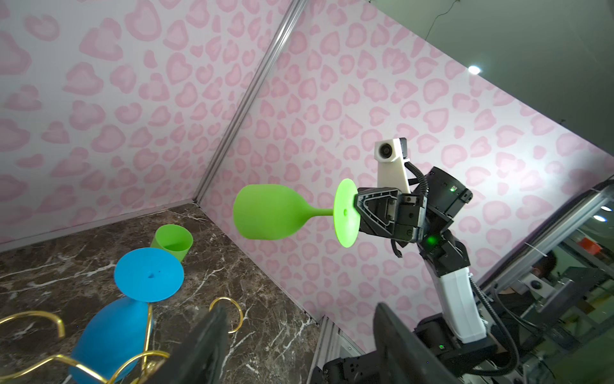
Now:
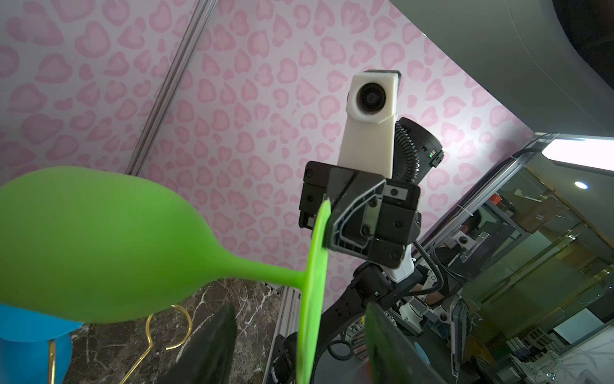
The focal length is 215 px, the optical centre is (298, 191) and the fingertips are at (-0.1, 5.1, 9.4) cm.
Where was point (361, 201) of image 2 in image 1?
[379, 195]
